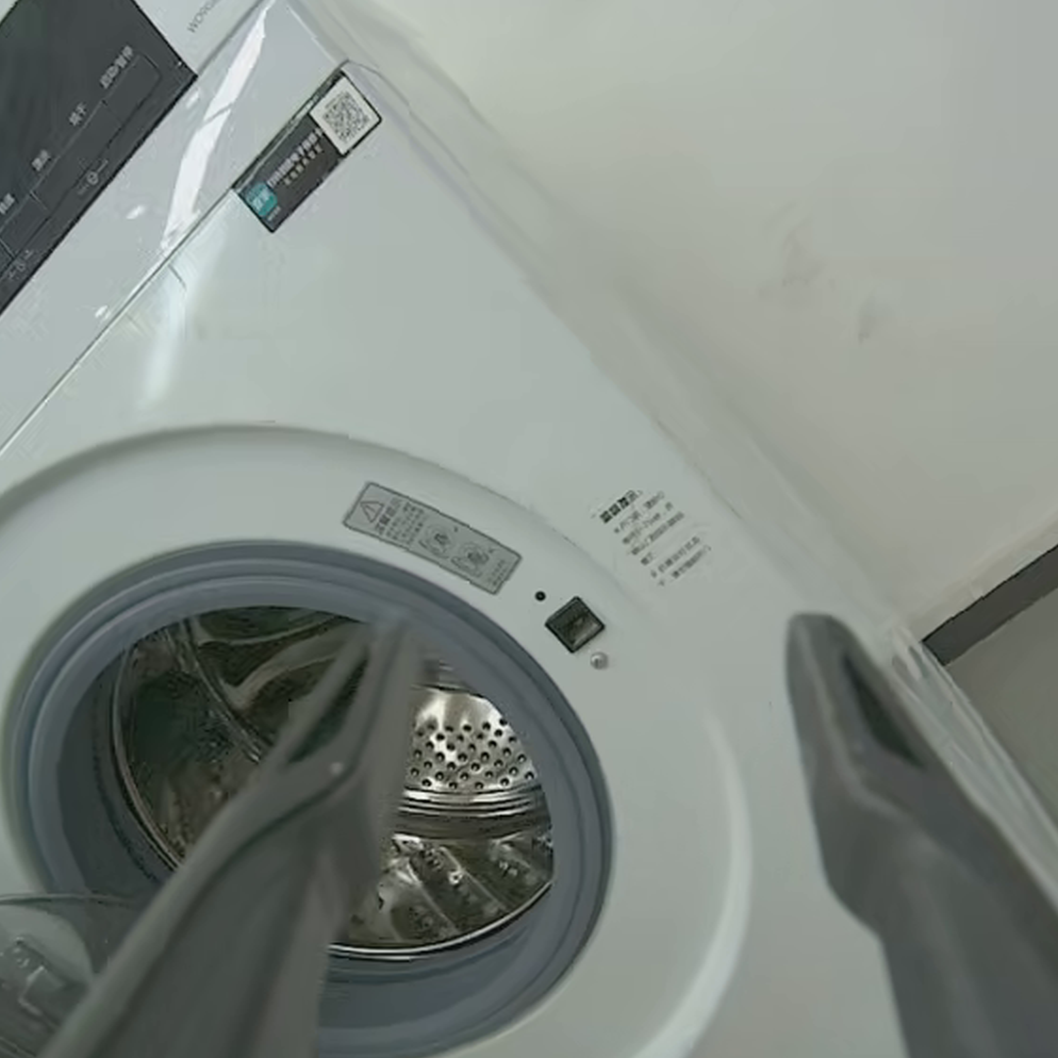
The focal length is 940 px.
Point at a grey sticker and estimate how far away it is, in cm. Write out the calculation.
Location: (393, 517)
Edges: (356, 502), (512, 573)
Apparent span = √((512 - 356)² + (573 - 502)²) = 171 px
Actual span ≈ 8.2 cm
Distance from the camera = focal length × actual span / apparent span = 940 × 8.2 / 171 = 45.1 cm
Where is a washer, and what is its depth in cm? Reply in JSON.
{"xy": [200, 395], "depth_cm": 41.6}
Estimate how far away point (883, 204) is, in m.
0.907
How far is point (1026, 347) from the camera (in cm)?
94.6
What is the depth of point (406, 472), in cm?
43.9
